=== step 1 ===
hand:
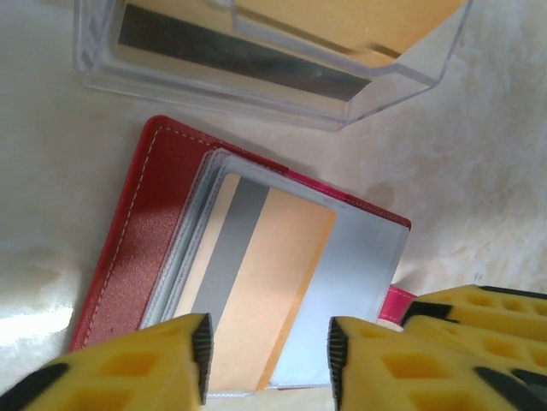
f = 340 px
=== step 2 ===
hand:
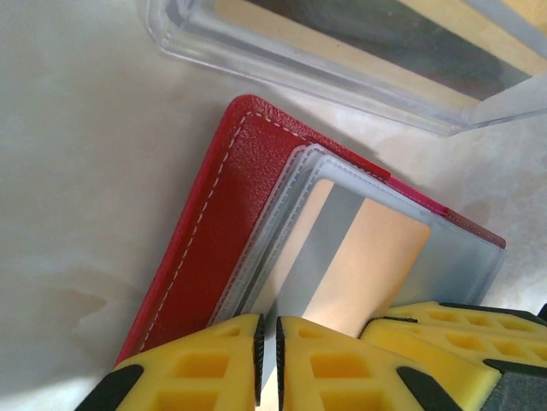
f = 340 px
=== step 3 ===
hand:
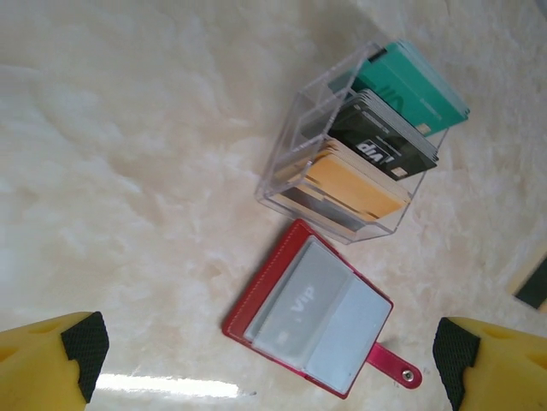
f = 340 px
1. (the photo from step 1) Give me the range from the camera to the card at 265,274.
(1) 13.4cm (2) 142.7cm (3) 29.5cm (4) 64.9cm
(1) 13.4cm
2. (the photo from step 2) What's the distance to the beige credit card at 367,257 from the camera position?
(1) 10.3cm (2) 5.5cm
(1) 10.3cm
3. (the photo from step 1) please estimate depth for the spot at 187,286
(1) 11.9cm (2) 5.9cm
(1) 11.9cm
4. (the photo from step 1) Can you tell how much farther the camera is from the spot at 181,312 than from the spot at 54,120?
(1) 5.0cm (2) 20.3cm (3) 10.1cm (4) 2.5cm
(4) 2.5cm
